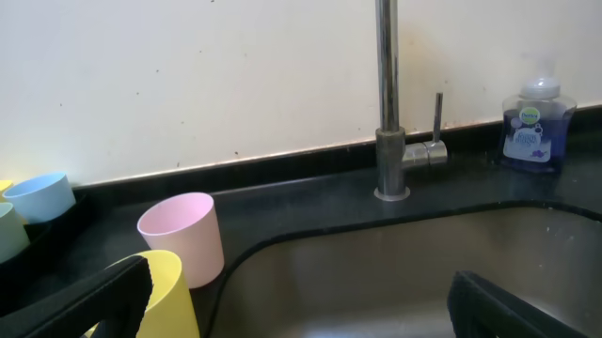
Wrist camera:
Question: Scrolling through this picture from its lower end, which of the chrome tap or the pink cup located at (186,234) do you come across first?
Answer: the pink cup

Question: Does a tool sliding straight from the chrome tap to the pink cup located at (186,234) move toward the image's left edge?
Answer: yes

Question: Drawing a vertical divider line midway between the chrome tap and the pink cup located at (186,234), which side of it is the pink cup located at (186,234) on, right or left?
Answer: left

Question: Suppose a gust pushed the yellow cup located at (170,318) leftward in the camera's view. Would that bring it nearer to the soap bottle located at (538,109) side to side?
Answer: no

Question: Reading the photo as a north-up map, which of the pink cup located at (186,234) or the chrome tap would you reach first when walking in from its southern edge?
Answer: the pink cup

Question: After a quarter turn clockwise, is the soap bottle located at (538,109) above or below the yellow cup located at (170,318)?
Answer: below

